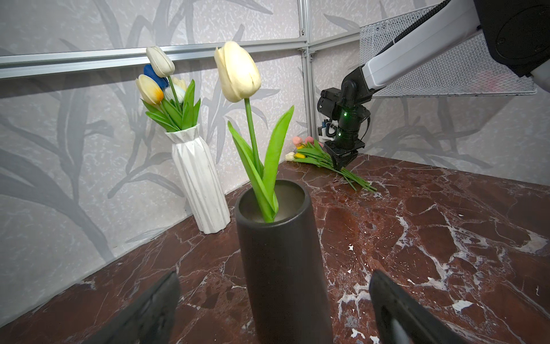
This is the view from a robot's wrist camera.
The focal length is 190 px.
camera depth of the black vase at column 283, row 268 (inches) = 6.2
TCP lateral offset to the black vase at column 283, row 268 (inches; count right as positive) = 0.3
